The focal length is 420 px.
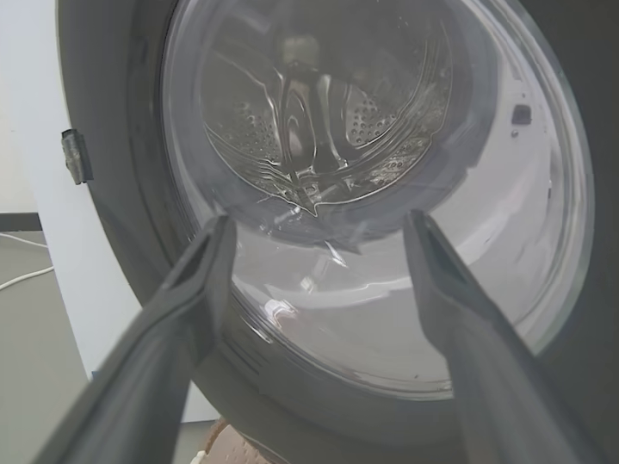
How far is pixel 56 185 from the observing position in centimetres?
41.7

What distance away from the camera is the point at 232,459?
1.679ft

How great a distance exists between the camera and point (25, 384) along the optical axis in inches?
28.16

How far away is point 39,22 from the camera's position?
0.340 metres

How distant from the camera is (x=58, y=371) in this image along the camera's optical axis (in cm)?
73.7

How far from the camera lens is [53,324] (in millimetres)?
824

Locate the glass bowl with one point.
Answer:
(359, 157)

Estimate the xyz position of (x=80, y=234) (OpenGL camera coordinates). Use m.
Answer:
(-0.235, -0.002, -0.450)

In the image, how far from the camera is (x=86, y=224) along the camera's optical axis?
1.454 ft

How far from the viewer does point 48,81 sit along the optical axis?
364 mm

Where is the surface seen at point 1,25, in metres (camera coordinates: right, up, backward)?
(-0.252, 0.169, -0.340)
